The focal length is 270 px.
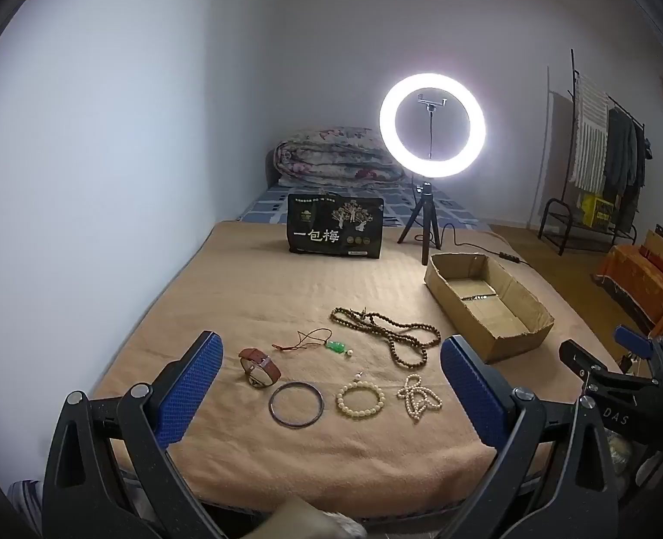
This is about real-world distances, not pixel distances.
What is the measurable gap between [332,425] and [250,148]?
1098mm

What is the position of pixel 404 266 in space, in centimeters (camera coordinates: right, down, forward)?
(18.0, -0.8, 63.7)

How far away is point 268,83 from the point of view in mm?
1128

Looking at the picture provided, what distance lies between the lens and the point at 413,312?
0.481 m

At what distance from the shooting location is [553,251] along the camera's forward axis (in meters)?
1.564

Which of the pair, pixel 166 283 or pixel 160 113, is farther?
pixel 166 283

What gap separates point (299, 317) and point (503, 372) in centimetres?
36.6

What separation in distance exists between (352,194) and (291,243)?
2.352 ft

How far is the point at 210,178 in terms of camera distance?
0.712 m

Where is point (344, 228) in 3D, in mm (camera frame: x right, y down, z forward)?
(31, -102, 649)

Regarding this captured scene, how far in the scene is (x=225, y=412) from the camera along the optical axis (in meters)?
0.292

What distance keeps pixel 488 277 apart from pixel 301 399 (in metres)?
0.489

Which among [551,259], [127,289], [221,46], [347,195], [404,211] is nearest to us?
[127,289]

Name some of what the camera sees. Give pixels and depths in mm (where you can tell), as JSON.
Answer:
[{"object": "bed", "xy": [250, 289], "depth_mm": 531}, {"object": "pendant", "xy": [337, 346], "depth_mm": 406}, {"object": "long bead necklace", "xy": [388, 333]}]

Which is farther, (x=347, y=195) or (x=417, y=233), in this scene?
(x=347, y=195)

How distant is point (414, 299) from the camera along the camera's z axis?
51.9 centimetres

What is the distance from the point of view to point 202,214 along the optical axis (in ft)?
2.259

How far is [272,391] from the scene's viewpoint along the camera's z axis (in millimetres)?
331
